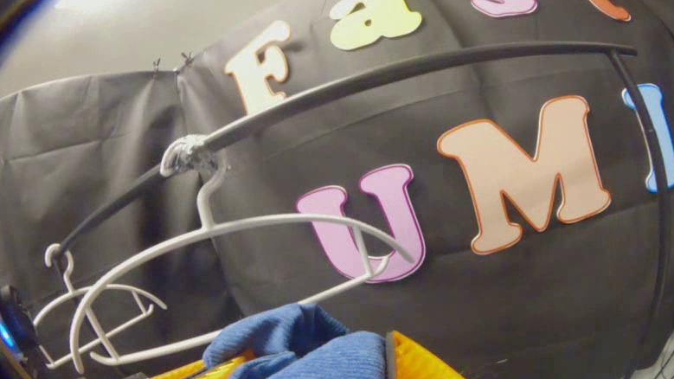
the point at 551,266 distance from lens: 45.6 cm
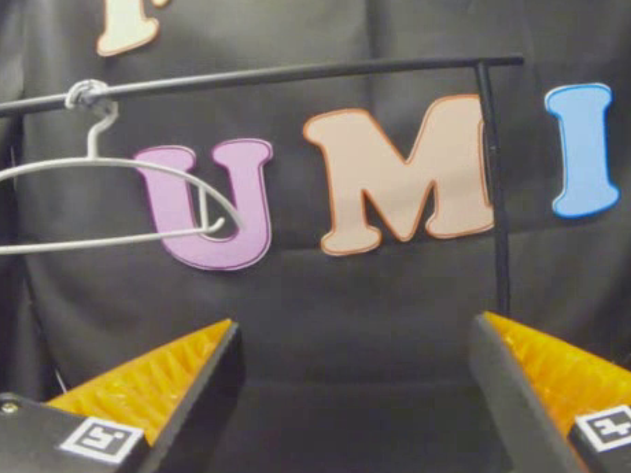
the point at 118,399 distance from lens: 10.4 cm
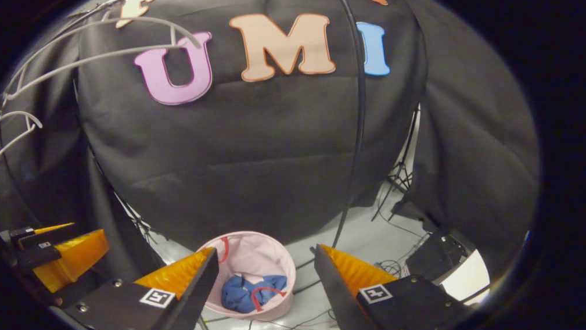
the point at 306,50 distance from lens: 53.0 cm
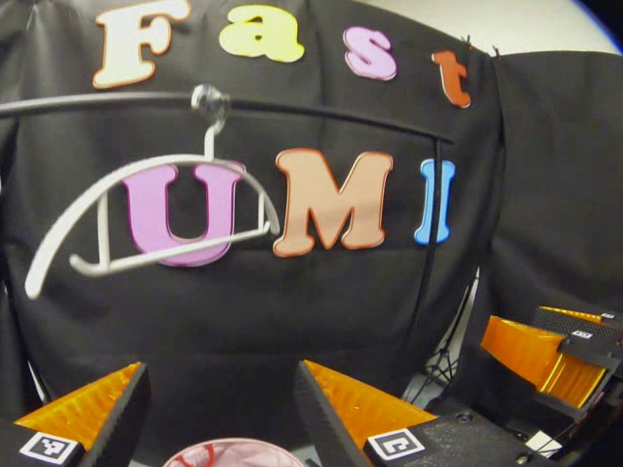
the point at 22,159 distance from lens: 47.3 cm
